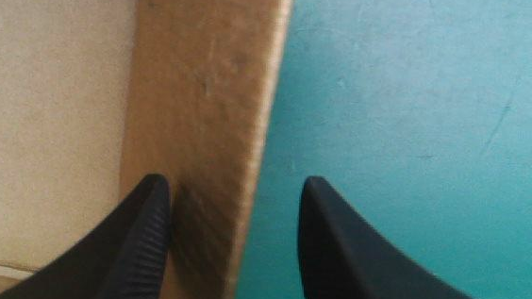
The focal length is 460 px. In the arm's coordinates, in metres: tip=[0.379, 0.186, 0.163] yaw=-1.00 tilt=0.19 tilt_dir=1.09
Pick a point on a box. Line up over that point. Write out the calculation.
Box: at (108, 27)
Spot straight below the gripper: (234, 209)
Offset right in the image: about -0.058 m
Offset up in the image: about 0.041 m
Image right, in the arm's axes = (cos(yaw), sin(yaw)) = (cos(-1.00), sin(-1.00)) = (0.540, -0.841)
Image up, in the arm's axes = (-sin(yaw), cos(yaw)) = (0.841, 0.540)
Move = offset right * image right + offset up * image up = -0.058 * (0.540, -0.841) + 0.041 * (0.841, 0.540) = (0.003, 0.071) m
Target = tip + move = (0.379, 0.186) + (0.003, 0.071) = (0.382, 0.257) m
Length of the move = sqrt(0.003^2 + 0.071^2) = 0.071 m
Lined up before the move (within 0.02 m)? 0.071 >= 0.02, so no
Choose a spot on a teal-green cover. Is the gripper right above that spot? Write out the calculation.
Teal-green cover: at (403, 104)
Spot straight below the gripper: (234, 209)
Offset right in the image: about 0.063 m
Offset up in the image: about 0.013 m
Image right, in the arm's axes = (cos(yaw), sin(yaw)) = (cos(-1.00), sin(-1.00)) = (0.540, -0.841)
Image up, in the arm's axes = (-sin(yaw), cos(yaw)) = (0.841, 0.540)
Move = offset right * image right + offset up * image up = 0.063 * (0.540, -0.841) + 0.013 * (0.841, 0.540) = (0.045, -0.046) m
Target = tip + move = (0.379, 0.186) + (0.045, -0.046) = (0.424, 0.140) m
Length of the move = sqrt(0.045^2 + (-0.046)^2) = 0.064 m
Lined up (within 0.02 m)? 0.064 >= 0.02, so no
